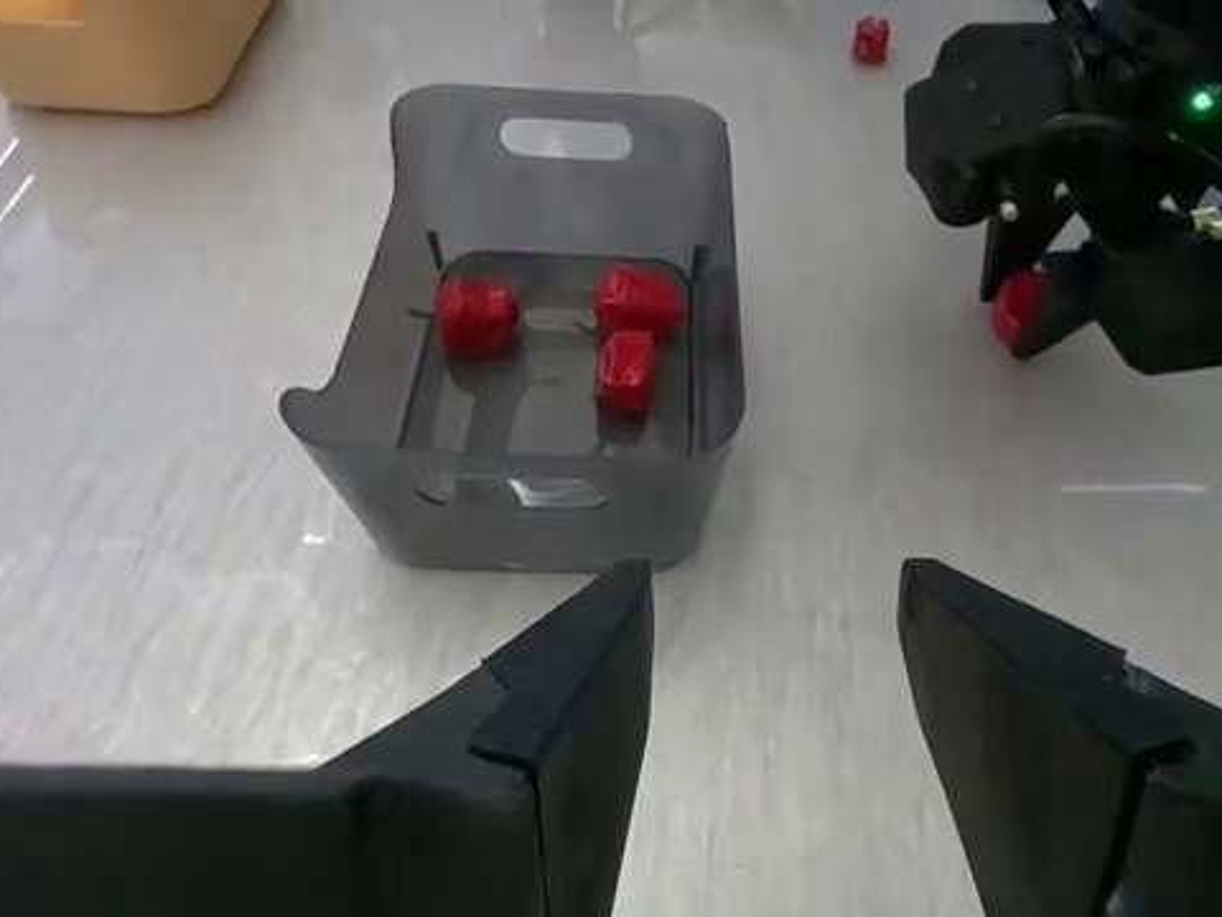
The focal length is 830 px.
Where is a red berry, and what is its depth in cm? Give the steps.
Position in the image: (477, 309)
Edges: (436, 318), (518, 318)
Size in pixels = 518 - 436 = 82 px
True size ≈ 3.3 cm
Depth = focal length · true size / size in pixels = 830 · 3.3 / 82 = 33.4 cm
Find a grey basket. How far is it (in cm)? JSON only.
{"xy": [477, 462], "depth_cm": 23.9}
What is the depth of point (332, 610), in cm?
28.8
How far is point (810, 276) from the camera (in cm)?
41.1
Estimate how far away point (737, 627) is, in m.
0.30
